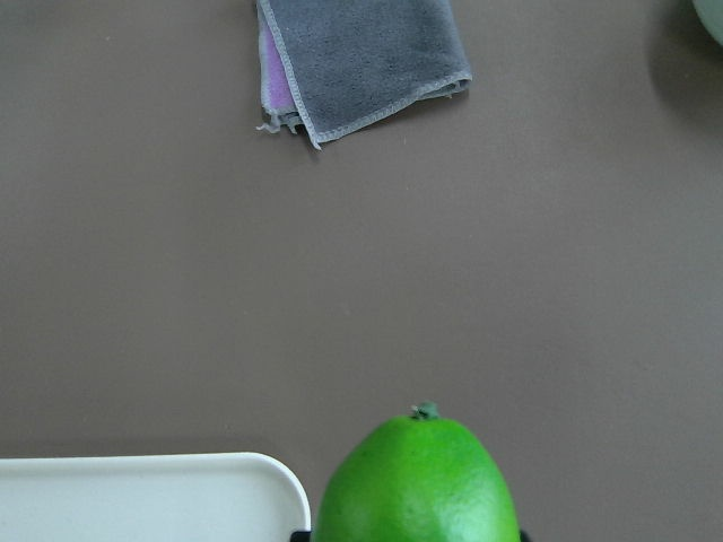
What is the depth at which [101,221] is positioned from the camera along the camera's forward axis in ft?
1.119

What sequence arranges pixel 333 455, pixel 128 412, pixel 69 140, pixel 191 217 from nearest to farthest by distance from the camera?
pixel 333 455 → pixel 128 412 → pixel 191 217 → pixel 69 140

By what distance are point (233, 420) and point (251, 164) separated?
15.8 cm

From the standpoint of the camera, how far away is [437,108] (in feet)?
1.067

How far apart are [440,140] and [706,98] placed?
6.09 inches

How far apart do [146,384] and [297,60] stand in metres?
0.223

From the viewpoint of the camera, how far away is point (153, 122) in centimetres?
35.3

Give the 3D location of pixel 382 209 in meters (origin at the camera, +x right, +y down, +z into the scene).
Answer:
(0.012, -0.036, 0.315)

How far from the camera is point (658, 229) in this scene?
11.38 inches

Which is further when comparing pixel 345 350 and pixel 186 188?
pixel 186 188

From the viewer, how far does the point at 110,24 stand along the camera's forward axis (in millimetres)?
378

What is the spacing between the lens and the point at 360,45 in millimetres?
333

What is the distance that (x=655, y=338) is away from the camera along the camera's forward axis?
10.88 inches

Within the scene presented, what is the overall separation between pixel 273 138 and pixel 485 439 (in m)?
0.222

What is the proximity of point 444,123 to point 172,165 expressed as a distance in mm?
178

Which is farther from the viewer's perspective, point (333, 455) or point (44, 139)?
point (44, 139)

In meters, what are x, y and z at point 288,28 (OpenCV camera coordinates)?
(-0.049, -0.158, 0.344)

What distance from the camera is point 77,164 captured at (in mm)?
354

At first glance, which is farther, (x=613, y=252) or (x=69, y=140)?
(x=69, y=140)

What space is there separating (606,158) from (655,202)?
0.121ft

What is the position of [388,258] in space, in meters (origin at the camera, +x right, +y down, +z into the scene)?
(0.015, -0.007, 0.308)

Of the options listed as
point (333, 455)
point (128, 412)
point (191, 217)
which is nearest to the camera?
point (333, 455)

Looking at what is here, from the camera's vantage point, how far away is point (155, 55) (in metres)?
0.366
